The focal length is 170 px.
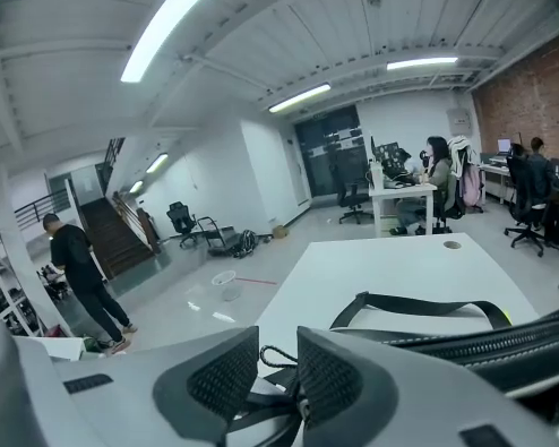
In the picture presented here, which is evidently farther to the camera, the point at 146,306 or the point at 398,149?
the point at 146,306

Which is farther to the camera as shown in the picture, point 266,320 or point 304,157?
point 304,157

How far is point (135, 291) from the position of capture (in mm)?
2427

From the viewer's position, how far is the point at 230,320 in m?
1.455

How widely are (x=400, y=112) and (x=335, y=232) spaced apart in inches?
138.38

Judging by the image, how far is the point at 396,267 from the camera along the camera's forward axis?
1.317 feet

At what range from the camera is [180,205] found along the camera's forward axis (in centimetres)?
374.3

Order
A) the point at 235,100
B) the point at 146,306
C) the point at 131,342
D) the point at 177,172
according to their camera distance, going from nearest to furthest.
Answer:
the point at 131,342 < the point at 146,306 < the point at 235,100 < the point at 177,172

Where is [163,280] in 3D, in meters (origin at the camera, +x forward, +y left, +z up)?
(2.653, 2.143, -0.995)

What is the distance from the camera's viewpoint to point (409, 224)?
1717 millimetres

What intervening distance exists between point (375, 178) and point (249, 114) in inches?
114.92

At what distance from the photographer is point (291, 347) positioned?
0.263 metres

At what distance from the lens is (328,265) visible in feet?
1.699

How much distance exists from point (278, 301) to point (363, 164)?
473.9 centimetres

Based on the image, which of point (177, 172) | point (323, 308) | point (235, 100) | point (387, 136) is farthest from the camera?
point (177, 172)

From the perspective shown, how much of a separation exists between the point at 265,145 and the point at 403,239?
11.669 ft

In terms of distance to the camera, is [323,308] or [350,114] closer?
[323,308]

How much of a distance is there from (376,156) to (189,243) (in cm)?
447.4

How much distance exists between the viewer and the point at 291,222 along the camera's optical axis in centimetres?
409.9

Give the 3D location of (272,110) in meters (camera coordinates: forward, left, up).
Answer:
(3.047, 0.134, 2.200)

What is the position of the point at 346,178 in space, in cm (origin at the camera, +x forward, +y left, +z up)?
(452.7, -184.8, 127.4)

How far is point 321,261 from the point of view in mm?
549

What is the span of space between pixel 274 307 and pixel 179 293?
239.7 centimetres
